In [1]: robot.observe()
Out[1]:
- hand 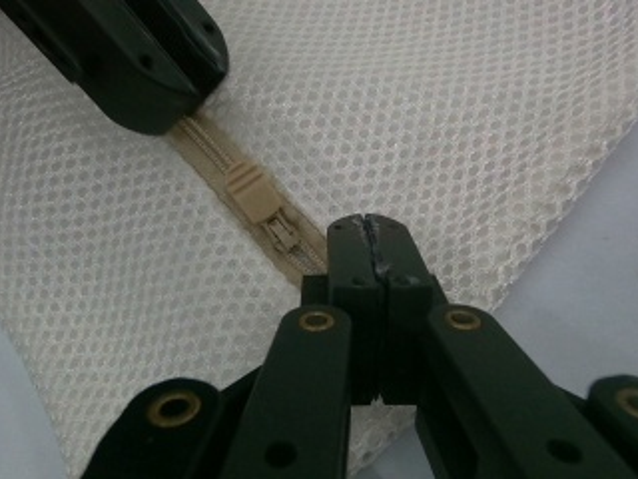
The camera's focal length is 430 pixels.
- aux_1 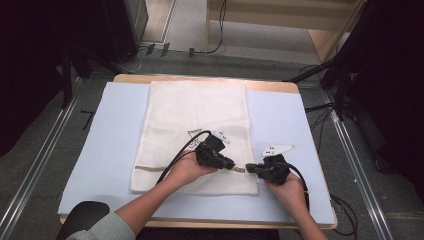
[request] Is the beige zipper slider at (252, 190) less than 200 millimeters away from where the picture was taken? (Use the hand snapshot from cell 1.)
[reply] yes
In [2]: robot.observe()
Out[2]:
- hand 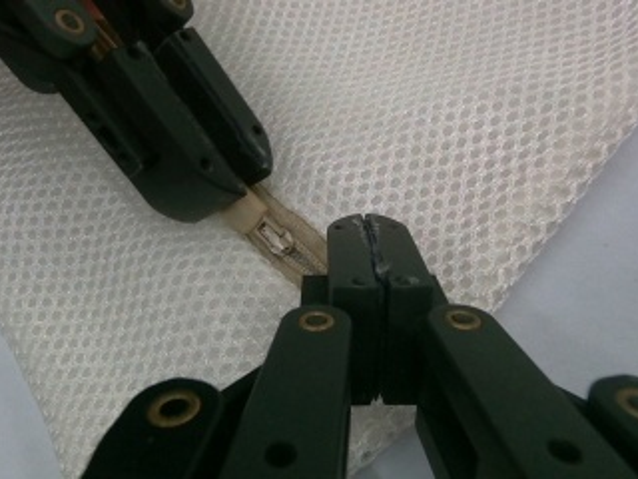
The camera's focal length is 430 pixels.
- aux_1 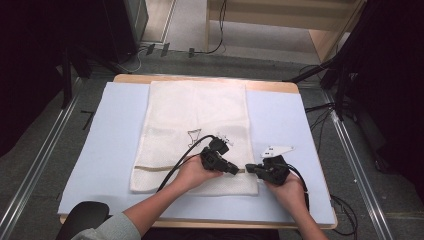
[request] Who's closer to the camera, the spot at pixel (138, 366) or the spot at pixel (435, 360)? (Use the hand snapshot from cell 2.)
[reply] the spot at pixel (435, 360)
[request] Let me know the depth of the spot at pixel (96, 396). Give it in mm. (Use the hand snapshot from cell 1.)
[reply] ~102 millimeters
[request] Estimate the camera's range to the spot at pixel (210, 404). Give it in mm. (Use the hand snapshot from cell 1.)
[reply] ~58 millimeters
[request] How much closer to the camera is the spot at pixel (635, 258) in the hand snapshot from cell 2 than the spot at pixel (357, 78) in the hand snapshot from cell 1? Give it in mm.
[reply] 25 millimeters
